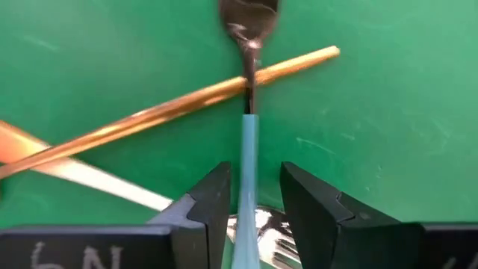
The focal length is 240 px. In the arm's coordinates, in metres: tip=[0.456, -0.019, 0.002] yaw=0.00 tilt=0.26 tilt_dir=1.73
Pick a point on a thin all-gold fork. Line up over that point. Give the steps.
Thin all-gold fork: at (179, 108)
Going straight down, the gripper lands at: (260, 174)
Error right in the image ≈ -0.035 m
Error up in the image ≈ 0.029 m
Image right, in the arm's axes = (cos(yaw), sin(yaw)) = (cos(0.00), sin(0.00)) = (1.000, 0.000)
Image up, in the arm's axes = (-sin(yaw), cos(yaw)) = (0.000, 1.000)
Move = error right · image right + error up · image up = -0.035 · (1.000, 0.000) + 0.029 · (0.000, 1.000) = (-0.035, 0.029) m
Goal = tip + move = (0.456, -0.019) + (-0.035, 0.029) = (0.421, 0.010) m
Distance to move = √((-0.035)² + 0.029²) = 0.045 m
Lined up already (within 0.02 m)? 0.045 ≥ 0.02, so no
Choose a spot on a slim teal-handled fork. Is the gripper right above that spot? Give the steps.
Slim teal-handled fork: at (248, 142)
Going straight down, the gripper lands at: (260, 174)
Error right in the image ≈ -0.005 m
Error up in the image ≈ 0.015 m
Image right, in the arm's axes = (cos(yaw), sin(yaw)) = (cos(0.00), sin(0.00)) = (1.000, 0.000)
Image up, in the arm's axes = (-sin(yaw), cos(yaw)) = (0.000, 1.000)
Move = error right · image right + error up · image up = -0.005 · (1.000, 0.000) + 0.015 · (0.000, 1.000) = (-0.005, 0.015) m
Goal = tip + move = (0.456, -0.019) + (-0.005, 0.015) = (0.451, -0.004) m
Distance to move = √((-0.005)² + 0.015²) = 0.016 m
Lined up (within 0.02 m)? 0.016 < 0.02, so yes
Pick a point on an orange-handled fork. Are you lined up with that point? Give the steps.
Orange-handled fork: at (30, 152)
Going straight down, the gripper lands at: (260, 174)
Error right in the image ≈ -0.100 m
Error up in the image ≈ 0.010 m
Image right, in the arm's axes = (cos(yaw), sin(yaw)) = (cos(0.00), sin(0.00)) = (1.000, 0.000)
Image up, in the arm's axes = (-sin(yaw), cos(yaw)) = (0.000, 1.000)
Move = error right · image right + error up · image up = -0.100 · (1.000, 0.000) + 0.010 · (0.000, 1.000) = (-0.100, 0.010) m
Goal = tip + move = (0.456, -0.019) + (-0.100, 0.010) = (0.356, -0.009) m
Distance to move = √((-0.100)² + 0.010²) = 0.100 m
Lined up (within 0.02 m)? 0.100 ≥ 0.02, so no
